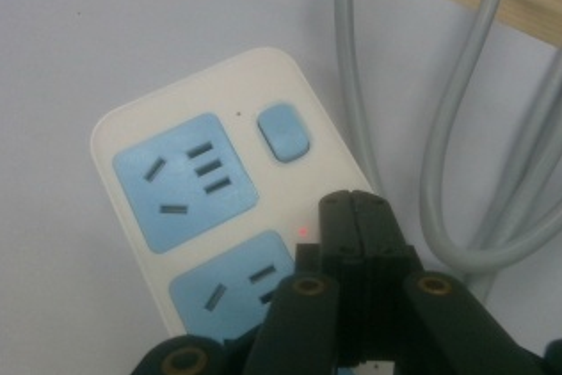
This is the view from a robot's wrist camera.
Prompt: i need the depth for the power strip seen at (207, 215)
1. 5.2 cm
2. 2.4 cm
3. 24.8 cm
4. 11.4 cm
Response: 4

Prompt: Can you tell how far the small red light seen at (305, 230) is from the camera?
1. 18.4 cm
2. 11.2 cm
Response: 2

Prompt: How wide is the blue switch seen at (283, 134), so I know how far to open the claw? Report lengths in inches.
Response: 0.5 in.

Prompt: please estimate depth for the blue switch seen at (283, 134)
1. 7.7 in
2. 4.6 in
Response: 2

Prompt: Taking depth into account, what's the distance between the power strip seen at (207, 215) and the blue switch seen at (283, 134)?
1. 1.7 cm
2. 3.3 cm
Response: 2

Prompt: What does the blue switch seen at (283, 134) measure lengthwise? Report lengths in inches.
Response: 0.7 in.

